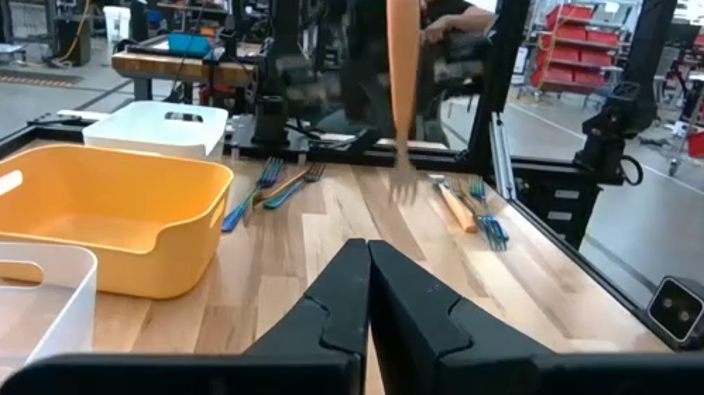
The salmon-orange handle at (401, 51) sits thirty-six centimetres from the camera.
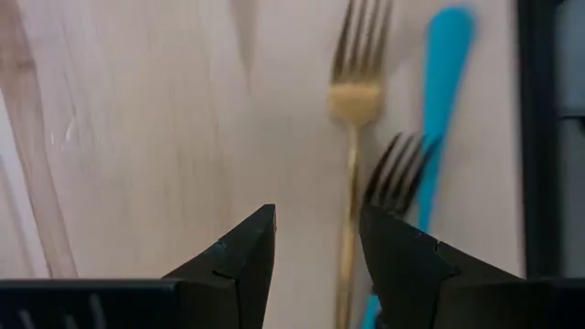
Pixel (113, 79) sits thirteen centimetres from the camera.
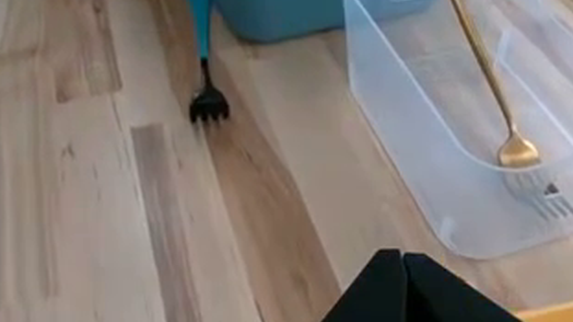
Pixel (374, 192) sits thirty-six centimetres from the camera.
